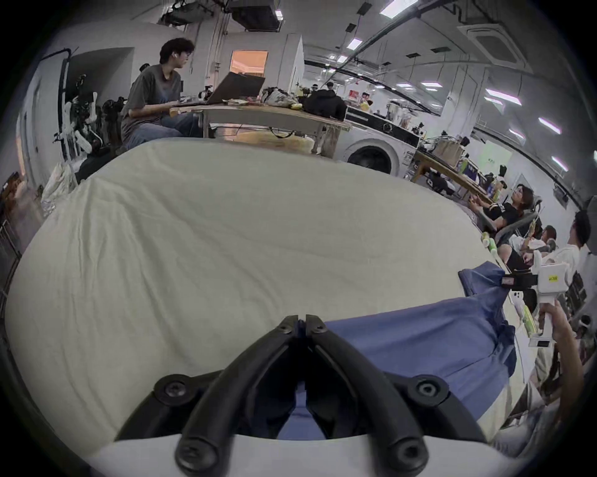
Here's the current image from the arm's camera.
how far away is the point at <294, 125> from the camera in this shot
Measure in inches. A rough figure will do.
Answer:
36 in
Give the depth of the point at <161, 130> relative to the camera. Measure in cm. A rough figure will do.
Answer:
73 cm
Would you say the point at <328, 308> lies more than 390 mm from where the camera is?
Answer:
no
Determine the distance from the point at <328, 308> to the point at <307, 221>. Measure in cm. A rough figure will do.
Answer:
19 cm
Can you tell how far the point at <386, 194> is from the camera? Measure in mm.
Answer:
596 mm
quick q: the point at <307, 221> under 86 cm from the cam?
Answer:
yes
